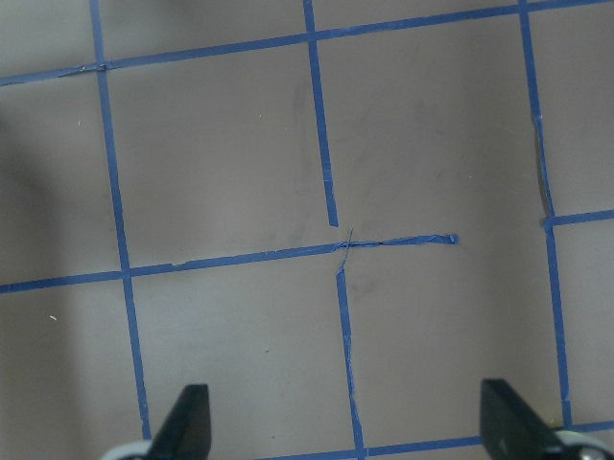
Input: Give an estimate of the distance between pixel column 314, row 365 and pixel column 146, row 199. (in inches) Number only.
Output: 10.7
Input: What distance separates pixel column 237, row 426 from the camera in inches? Number only.
Output: 20.4
Input: How far from pixel column 215, row 375 is pixel column 237, row 426 in inches? Number only.
Output: 2.6
Input: From where this photo was taken, how far away is pixel column 146, row 199 in inches? Number only.
Output: 20.1
Input: Please tell me the depth of pixel column 314, row 365 as seen from the camera. (in inches) Number only.
Output: 20.2
Input: Could you estimate how far pixel column 233, row 280 is from the camera in inches? Number only.
Output: 20.2
Input: What's the distance to pixel column 215, row 375 from the camera position in inches? Number only.
Output: 20.3
